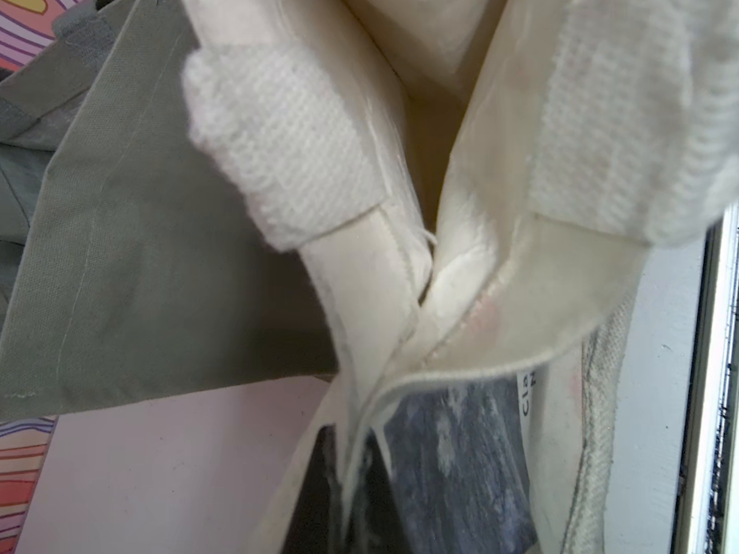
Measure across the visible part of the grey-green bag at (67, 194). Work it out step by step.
Real size ~ 20.8 cm
Edge pixels: (12, 73), (161, 396)
Size in the image = sqrt((161 - 12)**2 + (396 - 73)**2) = 356 px
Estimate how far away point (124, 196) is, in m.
0.22
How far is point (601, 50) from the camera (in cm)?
6.1
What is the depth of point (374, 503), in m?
0.07
